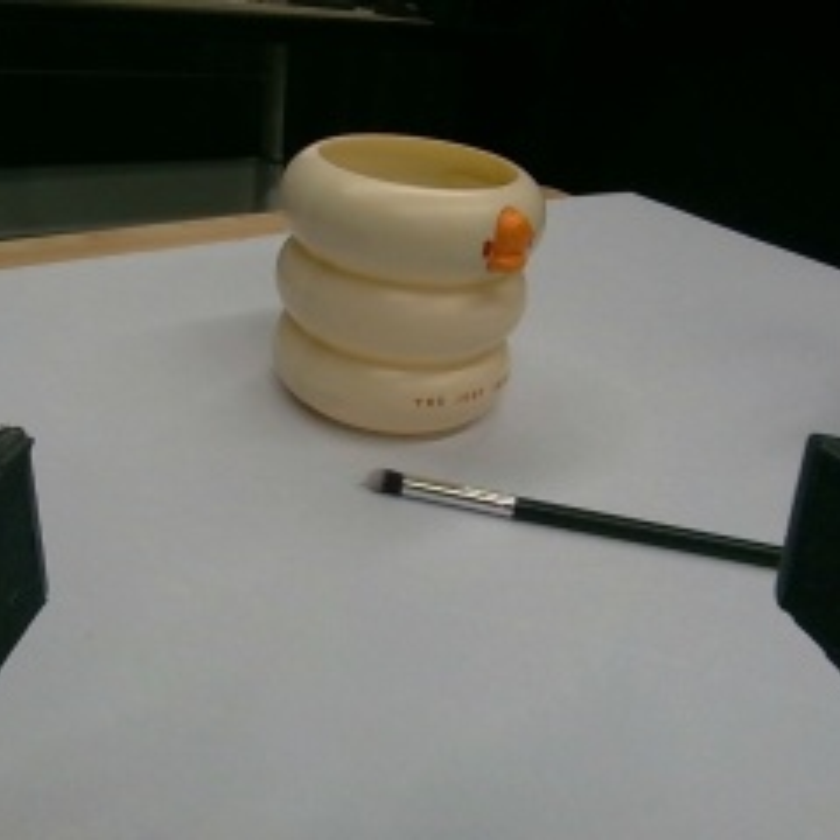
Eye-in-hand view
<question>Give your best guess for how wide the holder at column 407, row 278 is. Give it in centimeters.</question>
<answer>9.6 centimeters.</answer>
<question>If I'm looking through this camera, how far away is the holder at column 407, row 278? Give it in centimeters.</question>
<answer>26.9 centimeters.</answer>
